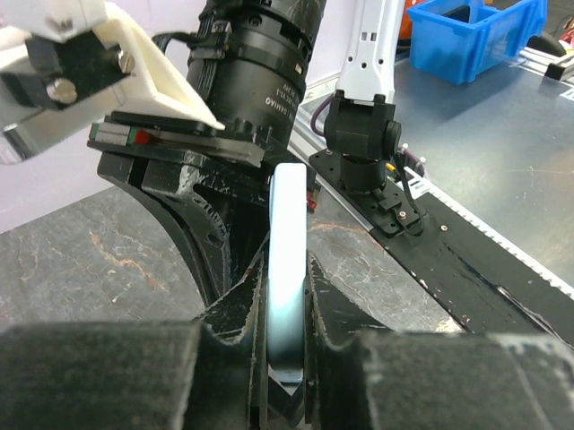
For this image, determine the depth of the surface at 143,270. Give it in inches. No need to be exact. 18 in
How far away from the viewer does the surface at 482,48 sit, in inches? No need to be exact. 25 in
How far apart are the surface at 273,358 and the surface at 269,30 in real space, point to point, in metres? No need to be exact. 0.13 m
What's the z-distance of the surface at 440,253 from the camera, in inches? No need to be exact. 17 in
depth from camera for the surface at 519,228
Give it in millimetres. 442 mm
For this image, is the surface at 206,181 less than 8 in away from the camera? yes
